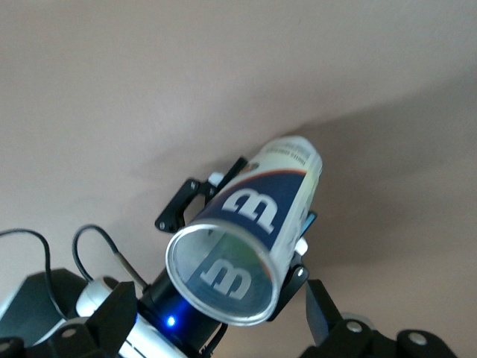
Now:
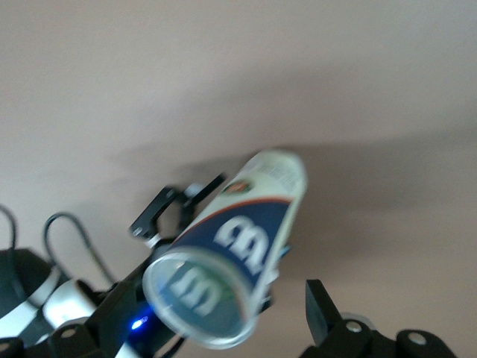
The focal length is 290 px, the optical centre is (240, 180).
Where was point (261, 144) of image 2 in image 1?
[275, 127]
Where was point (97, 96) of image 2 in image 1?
[112, 114]
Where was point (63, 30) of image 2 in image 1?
[74, 59]
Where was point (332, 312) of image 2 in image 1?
on the gripper
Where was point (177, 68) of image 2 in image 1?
[181, 70]
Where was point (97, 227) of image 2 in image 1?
[130, 244]
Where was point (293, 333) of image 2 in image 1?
hidden
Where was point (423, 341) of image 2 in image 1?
on the gripper
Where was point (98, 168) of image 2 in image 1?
[123, 184]
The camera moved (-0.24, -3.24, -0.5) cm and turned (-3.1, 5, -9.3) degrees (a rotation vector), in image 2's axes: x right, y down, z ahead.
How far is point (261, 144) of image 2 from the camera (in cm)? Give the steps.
Same point in image 1: (275, 127)
Lens distortion: small
Corrected for the turn = (275, 127) rotated by (3.1, -5, 9.3) degrees = (259, 116)
Disparity in y = 116 − 144 = -28 px
Pixels from centre = 116 − 180 = -64 px
Depth = (focal length × move down − pixels from centre × move ahead) ÷ disparity = (290 × (-3.24) − (-64) × (-0.5)) ÷ (-28) = (-939.6 − 32) ÷ (-28) = -971.6 ÷ (-28) = 34.7 cm
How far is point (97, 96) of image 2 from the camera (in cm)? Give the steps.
Same point in image 1: (112, 114)
Lens distortion: small
Corrected for the turn = (112, 114) rotated by (3.1, -5, 9.3) degrees = (93, 71)
Disparity in y = 71 − 96 = -25 px
Pixels from centre = 71 − 180 = -109 px
Depth = (focal length × move down − pixels from centre × move ahead) ÷ disparity = (290 × (-3.24) − (-109) × (-0.5)) ÷ (-25) = (-939.6 − 54.5) ÷ (-25) = -994.1 ÷ (-25) = 39.8 cm
